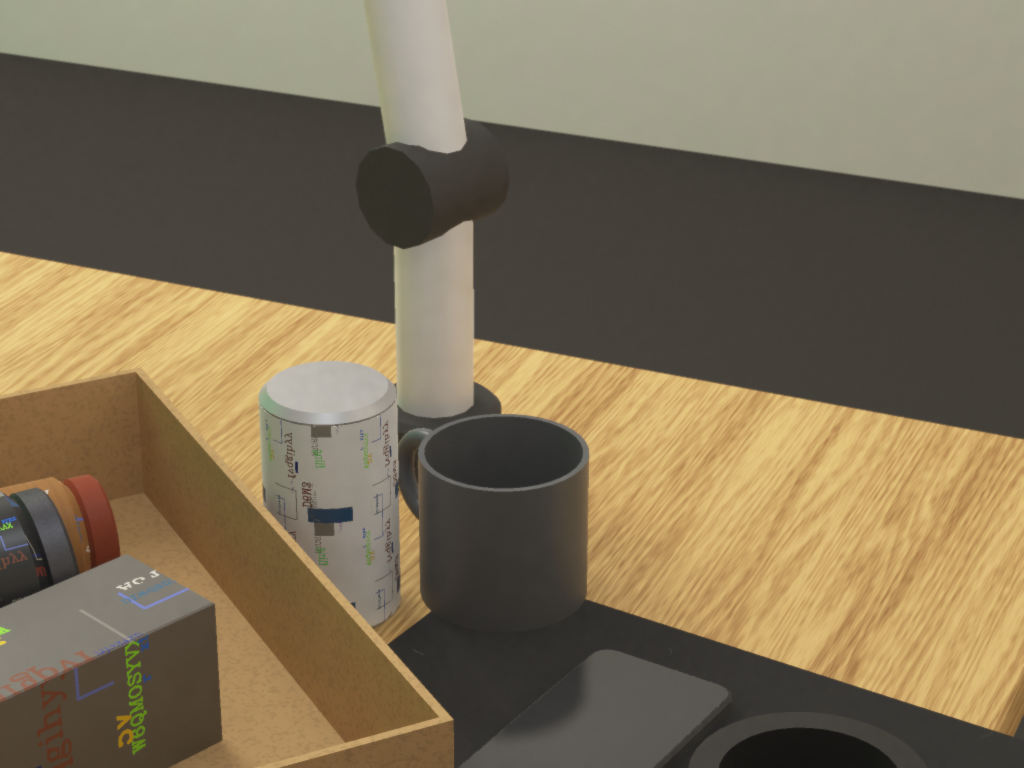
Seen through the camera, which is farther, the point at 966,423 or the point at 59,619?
the point at 966,423

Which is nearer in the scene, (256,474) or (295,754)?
(295,754)

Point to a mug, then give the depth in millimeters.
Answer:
[499,532], 1221 millimeters

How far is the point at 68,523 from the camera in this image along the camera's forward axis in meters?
1.232

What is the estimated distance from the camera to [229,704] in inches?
46.47

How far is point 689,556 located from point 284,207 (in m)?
2.227

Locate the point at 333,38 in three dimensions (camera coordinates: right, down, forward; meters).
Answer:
(-0.269, -0.522, 3.841)

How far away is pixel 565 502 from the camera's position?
1.229 metres

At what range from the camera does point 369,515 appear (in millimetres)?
1215

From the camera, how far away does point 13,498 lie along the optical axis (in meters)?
1.172

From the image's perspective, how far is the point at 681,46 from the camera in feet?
11.892

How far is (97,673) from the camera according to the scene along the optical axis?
42.64 inches

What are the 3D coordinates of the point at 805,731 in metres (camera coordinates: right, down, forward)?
(0.125, 0.148, 1.083)

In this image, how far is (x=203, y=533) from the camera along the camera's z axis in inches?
50.61

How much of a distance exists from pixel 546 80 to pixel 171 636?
2687mm

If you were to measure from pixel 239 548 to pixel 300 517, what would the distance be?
0.045m

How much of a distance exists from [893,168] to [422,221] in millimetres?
2341
